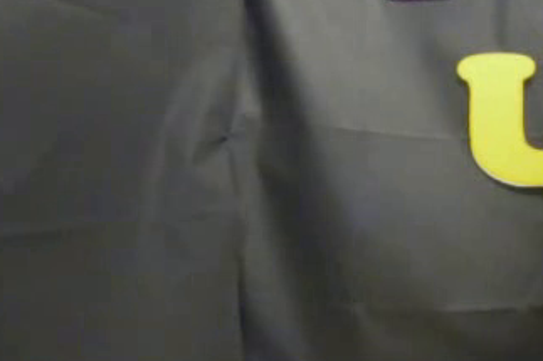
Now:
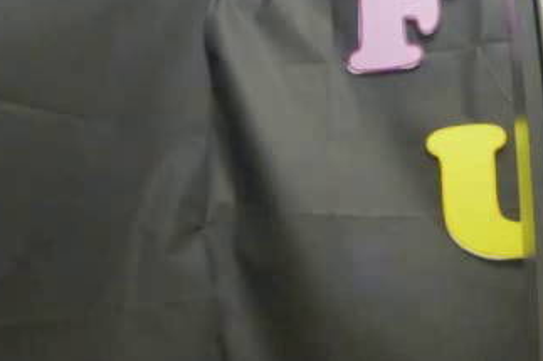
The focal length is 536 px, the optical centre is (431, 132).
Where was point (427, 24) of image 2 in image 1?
out of view
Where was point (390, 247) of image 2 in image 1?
[416, 168]
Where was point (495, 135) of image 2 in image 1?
[524, 65]
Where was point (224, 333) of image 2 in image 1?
[240, 250]
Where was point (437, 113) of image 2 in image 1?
[468, 40]
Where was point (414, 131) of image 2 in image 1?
[444, 56]
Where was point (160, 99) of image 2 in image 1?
[195, 11]
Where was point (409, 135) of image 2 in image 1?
[439, 59]
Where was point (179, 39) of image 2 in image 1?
out of view
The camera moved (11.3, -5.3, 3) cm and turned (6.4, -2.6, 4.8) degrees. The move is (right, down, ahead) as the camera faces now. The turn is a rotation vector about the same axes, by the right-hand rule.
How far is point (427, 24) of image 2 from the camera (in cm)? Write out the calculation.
In image 1: out of view, so can't triangulate
Depth ≈ 124.2 cm
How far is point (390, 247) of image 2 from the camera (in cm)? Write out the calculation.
In image 1: (416, 168)
Lens distortion: too large to triangulate
Depth ≈ 103.2 cm
